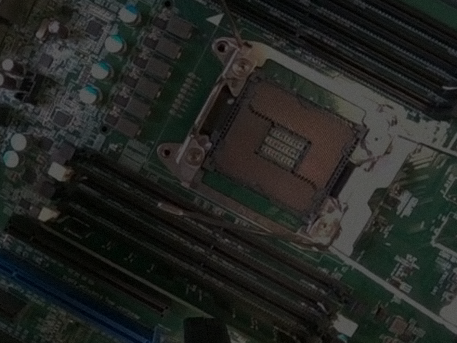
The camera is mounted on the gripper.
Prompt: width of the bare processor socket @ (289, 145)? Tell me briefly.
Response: A grasp on the bare processor socket @ (289, 145) requires a jaw opening of about 0.058m.

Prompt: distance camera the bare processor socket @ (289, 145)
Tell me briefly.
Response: The camera is separated from the bare processor socket @ (289, 145) by 0.203m.

